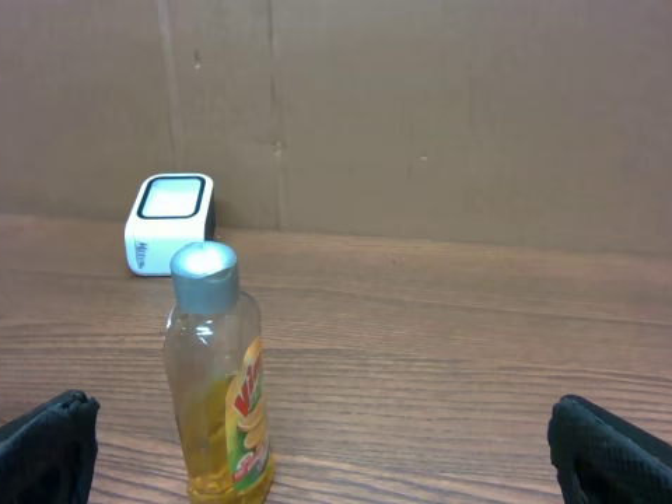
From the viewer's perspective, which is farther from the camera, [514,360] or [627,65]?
[627,65]

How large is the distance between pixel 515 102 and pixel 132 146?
51.4cm

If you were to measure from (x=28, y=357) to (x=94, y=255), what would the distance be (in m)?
0.205

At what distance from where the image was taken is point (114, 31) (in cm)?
57.6

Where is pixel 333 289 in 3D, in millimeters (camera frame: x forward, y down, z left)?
(503, 41, 2)

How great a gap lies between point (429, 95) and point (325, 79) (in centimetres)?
12.9

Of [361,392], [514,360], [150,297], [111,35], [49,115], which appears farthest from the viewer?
[49,115]

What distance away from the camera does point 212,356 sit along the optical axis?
0.707 ft

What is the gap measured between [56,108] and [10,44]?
95mm

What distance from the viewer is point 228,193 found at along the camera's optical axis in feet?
2.124

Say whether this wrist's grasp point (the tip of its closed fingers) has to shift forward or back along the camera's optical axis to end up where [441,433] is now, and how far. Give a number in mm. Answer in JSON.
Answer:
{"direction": "forward", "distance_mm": 228}

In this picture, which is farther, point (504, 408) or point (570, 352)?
point (570, 352)

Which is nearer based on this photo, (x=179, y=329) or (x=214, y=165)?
(x=179, y=329)

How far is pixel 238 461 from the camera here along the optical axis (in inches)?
9.64

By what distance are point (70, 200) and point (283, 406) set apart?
545mm

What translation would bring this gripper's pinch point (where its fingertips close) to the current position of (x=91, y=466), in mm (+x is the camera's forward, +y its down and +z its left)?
(-2, 10, 50)

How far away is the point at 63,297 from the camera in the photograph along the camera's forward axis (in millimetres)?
483

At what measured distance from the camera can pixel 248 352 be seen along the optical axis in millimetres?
227

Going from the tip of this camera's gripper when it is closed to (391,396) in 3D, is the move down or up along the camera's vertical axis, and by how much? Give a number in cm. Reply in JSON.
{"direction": "down", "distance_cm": 7.9}

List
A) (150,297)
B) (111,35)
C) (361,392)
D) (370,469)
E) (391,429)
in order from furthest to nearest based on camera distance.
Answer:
(111,35)
(150,297)
(361,392)
(391,429)
(370,469)

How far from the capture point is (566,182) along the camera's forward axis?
1.876ft

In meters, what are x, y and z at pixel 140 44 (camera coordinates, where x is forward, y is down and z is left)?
(0.577, -0.267, 0.251)

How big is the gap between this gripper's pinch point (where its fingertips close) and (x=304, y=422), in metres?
0.253

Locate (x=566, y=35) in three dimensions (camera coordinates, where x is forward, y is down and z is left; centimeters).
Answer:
(50.5, -24.2, -25.8)

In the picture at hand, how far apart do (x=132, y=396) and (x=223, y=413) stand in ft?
0.541

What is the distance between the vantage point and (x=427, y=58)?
1.758ft

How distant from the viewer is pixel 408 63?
542 millimetres
